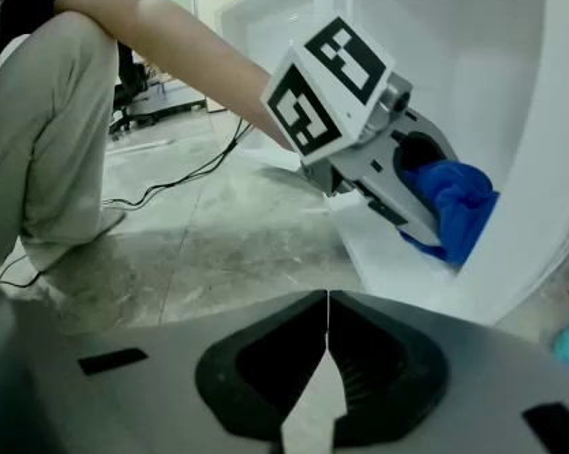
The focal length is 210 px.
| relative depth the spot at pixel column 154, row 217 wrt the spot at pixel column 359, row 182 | 30.5 cm. |
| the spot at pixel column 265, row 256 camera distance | 31.0 cm. |
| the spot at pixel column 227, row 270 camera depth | 30.1 cm. |
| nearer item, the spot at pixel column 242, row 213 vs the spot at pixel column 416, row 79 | The spot at pixel column 416, row 79. |
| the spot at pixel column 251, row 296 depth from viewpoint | 26.4 cm. |
